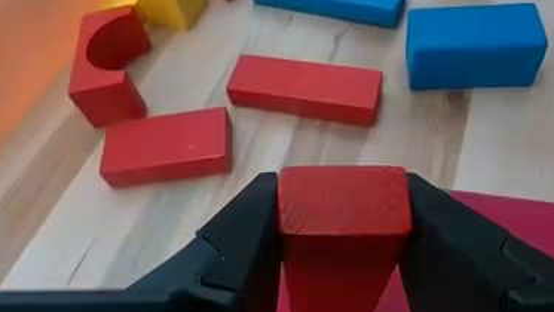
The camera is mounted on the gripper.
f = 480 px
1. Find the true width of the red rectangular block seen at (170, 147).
3.1 centimetres or so.
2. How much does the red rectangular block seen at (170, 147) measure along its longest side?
It's 6.2 centimetres long.
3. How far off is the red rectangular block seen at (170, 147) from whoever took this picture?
Roughly 22.5 centimetres.
